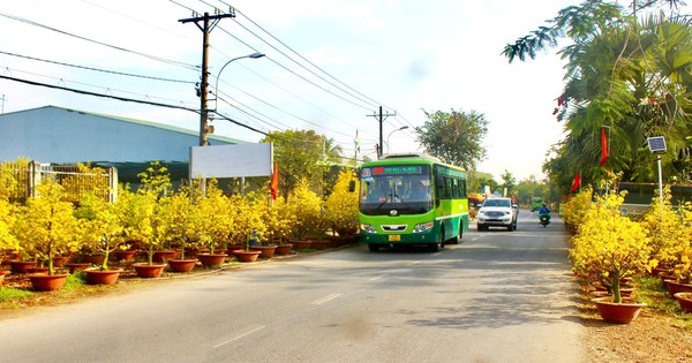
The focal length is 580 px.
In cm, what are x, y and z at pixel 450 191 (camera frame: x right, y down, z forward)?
(395, 39, 2205)

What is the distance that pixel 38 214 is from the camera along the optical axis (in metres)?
11.1

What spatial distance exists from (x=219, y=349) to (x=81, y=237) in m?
6.33

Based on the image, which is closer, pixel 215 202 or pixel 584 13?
pixel 584 13

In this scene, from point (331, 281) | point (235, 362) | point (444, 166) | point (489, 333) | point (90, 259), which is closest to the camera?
point (235, 362)

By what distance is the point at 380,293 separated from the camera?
10.8 m

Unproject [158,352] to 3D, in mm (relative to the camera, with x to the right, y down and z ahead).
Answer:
(-2138, 1947, 6652)

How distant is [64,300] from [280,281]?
4297 mm

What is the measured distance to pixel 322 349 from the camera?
6723mm

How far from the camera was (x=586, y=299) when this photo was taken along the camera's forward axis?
1030 cm

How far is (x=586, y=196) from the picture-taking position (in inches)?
1038

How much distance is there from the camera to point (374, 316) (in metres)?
8.62

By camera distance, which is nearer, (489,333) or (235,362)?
(235,362)

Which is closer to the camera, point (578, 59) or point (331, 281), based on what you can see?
point (331, 281)

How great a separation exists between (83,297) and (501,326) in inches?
299

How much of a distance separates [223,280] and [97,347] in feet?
20.8

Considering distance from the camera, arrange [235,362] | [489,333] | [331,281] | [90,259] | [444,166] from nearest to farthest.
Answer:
[235,362] → [489,333] → [331,281] → [90,259] → [444,166]

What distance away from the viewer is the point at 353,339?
7.20m

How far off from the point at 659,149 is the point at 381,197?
8.39 m

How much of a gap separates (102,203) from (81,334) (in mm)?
5341

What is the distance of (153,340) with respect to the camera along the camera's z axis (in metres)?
7.23

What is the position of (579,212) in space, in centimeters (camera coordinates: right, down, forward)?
(983, 131, 2453)

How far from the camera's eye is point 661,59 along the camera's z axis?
1609 cm
